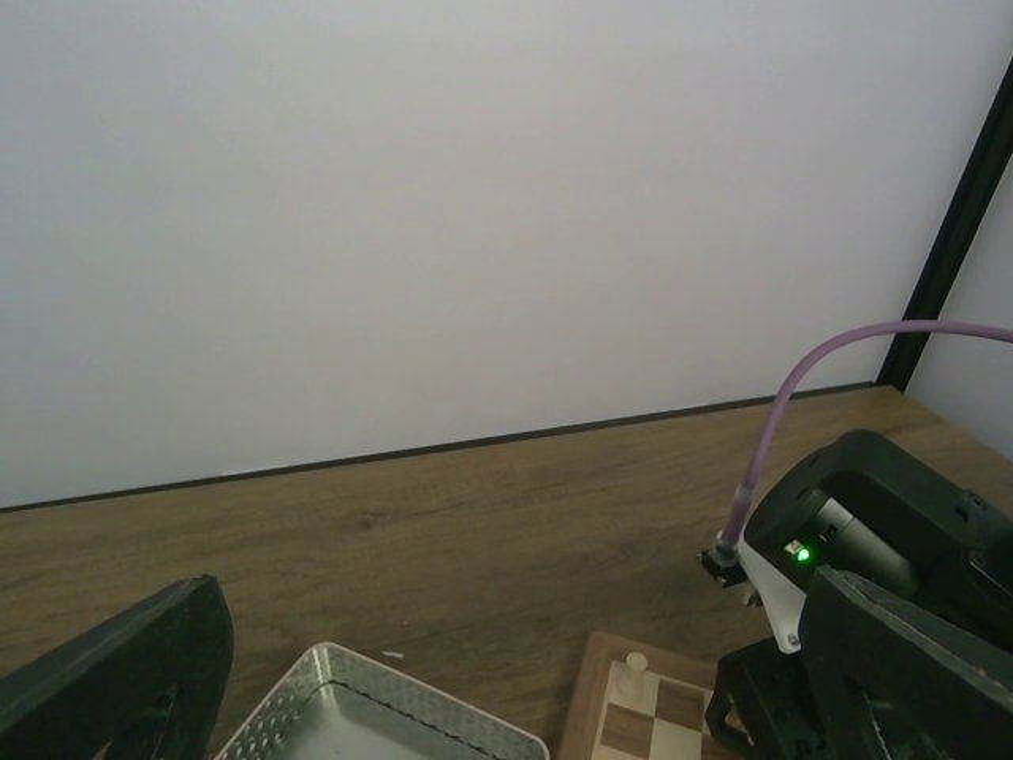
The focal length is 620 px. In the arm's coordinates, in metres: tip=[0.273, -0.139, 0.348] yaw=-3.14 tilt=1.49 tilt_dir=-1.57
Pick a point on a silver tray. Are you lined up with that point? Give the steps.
Silver tray: at (342, 705)
Going straight down, the gripper lands: below the image
Error right in the image: about -0.099 m
Error up in the image: about 0.195 m
Image right, in the arm's axes = (cos(yaw), sin(yaw)) = (cos(-3.14), sin(-3.14)) = (-1.000, -0.002)
Image up, in the arm's axes = (-sin(yaw), cos(yaw)) = (0.002, -1.000)
Move = error right * image right + error up * image up = -0.099 * (-1.000, -0.002) + 0.195 * (0.002, -1.000) = (0.099, -0.195) m
Goal = tip + move = (0.273, -0.139) + (0.099, -0.195) = (0.372, -0.334) m
Distance to move = sqrt(0.099^2 + (-0.195)^2) = 0.219 m
Lined up (within 0.02 m)? 0.219 >= 0.02, so no
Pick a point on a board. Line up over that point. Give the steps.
Board: at (656, 721)
Going straight down, the gripper lands: below the image
Error right in the image: about 0.111 m
Error up in the image: about 0.179 m
Image right, in the arm's axes = (cos(yaw), sin(yaw)) = (cos(-3.14), sin(-3.14)) = (-1.000, -0.002)
Image up, in the arm's axes = (-sin(yaw), cos(yaw)) = (0.002, -1.000)
Move = error right * image right + error up * image up = 0.111 * (-1.000, -0.002) + 0.179 * (0.002, -1.000) = (-0.111, -0.179) m
Goal = tip + move = (0.273, -0.139) + (-0.111, -0.179) = (0.162, -0.318) m
Distance to move = sqrt((-0.111)^2 + (-0.179)^2) = 0.211 m
Lined up to begin with (within 0.02 m)? 0.211 >= 0.02, so no
